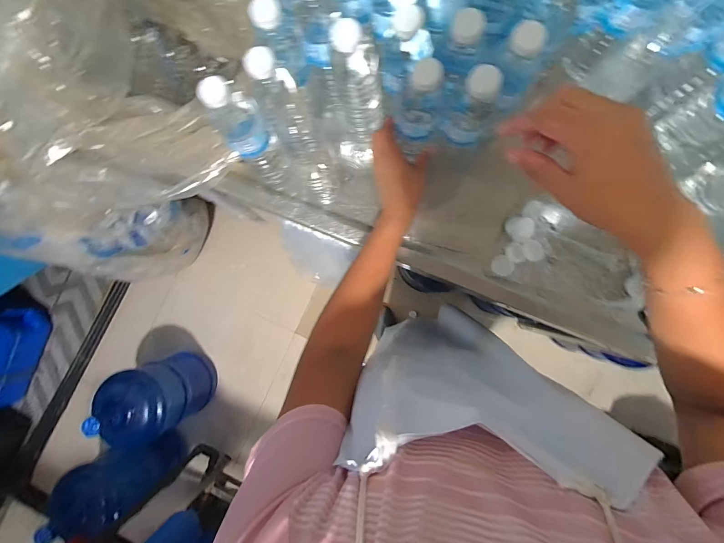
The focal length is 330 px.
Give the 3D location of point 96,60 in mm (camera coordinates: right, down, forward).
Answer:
(-408, -324, 504)

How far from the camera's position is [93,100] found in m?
0.51

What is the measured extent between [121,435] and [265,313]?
2.747ft

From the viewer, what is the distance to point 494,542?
0.625 feet

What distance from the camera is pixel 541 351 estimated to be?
133.2cm

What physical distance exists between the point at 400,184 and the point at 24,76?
1.881 feet

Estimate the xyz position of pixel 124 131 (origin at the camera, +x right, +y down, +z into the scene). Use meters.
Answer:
(-0.394, -0.232, 0.543)

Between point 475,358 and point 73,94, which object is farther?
point 73,94

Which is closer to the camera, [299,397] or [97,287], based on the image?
[299,397]

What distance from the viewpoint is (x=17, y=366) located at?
4.946ft

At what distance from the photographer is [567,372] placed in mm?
1329

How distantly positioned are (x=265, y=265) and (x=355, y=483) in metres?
1.59

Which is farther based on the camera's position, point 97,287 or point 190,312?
point 190,312

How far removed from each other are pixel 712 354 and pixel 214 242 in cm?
164.4

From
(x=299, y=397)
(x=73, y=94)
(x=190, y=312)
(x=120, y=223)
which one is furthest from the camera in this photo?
(x=190, y=312)

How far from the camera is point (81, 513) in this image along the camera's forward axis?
1.01 metres

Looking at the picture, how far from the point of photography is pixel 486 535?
194 millimetres

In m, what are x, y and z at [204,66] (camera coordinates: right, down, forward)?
(-0.361, -0.469, 0.749)

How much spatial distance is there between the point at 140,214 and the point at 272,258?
2.419ft

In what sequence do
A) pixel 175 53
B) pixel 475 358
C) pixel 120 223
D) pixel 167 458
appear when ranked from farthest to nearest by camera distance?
pixel 167 458, pixel 120 223, pixel 175 53, pixel 475 358

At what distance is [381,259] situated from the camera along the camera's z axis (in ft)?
1.46

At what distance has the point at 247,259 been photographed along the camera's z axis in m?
1.70

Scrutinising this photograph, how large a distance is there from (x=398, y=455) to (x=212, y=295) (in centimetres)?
166.2
